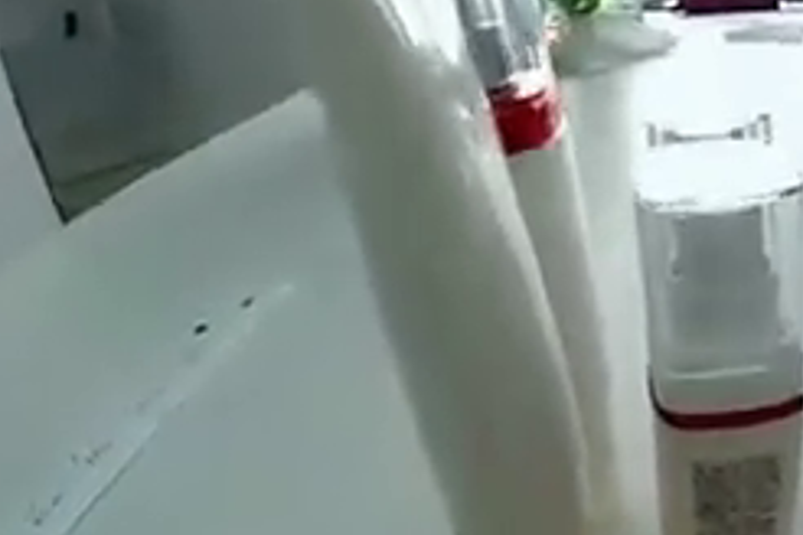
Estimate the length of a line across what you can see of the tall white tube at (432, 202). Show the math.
True span ≈ 2.5 cm
Edges: (357, 226), (507, 180)
Apparent span = sqrt((507 - 357)^2 + (226 - 180)^2) = 157 px
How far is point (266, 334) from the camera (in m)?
0.37
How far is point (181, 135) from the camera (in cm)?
272.9
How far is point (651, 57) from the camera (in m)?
0.82
